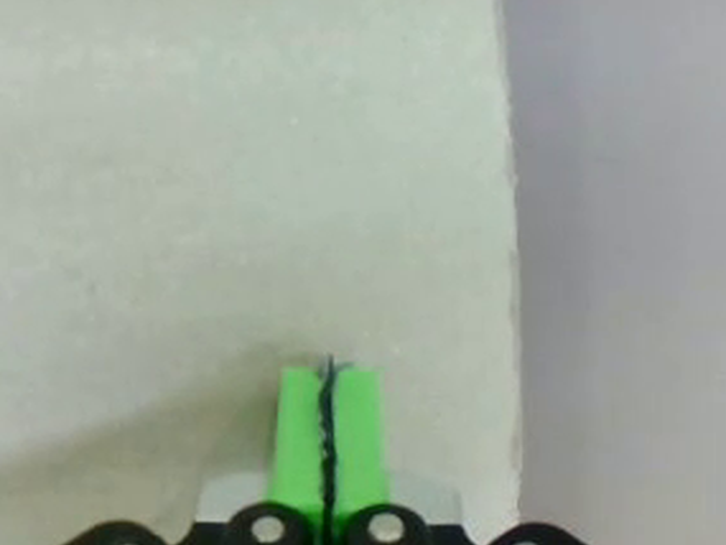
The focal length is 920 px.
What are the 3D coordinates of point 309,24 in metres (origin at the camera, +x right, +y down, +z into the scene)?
(-0.007, -0.034, 0.122)

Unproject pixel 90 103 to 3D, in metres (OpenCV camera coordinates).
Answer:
(-0.037, -0.023, 0.118)

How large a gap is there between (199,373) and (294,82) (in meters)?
0.045

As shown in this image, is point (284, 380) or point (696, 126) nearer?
point (284, 380)

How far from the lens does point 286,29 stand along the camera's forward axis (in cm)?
12.2

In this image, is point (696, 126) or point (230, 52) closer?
point (230, 52)

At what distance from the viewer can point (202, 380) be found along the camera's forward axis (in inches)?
5.26

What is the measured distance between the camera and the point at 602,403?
25.4cm

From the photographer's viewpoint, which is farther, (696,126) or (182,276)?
(696,126)

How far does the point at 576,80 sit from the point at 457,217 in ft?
0.359

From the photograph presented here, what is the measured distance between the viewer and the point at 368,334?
0.139m

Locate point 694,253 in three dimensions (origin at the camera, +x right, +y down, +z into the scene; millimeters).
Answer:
(94, -4, 246)

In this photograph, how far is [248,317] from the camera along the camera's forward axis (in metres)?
0.132

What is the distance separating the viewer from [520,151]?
0.760 ft

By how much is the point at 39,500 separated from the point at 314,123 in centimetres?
7.3

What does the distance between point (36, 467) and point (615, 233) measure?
16.5cm

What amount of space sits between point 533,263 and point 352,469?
0.135m

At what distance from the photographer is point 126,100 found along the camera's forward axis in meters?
0.119

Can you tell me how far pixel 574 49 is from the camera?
22.6 centimetres

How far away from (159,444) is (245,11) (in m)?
0.066

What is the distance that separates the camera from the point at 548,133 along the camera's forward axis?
0.231 m
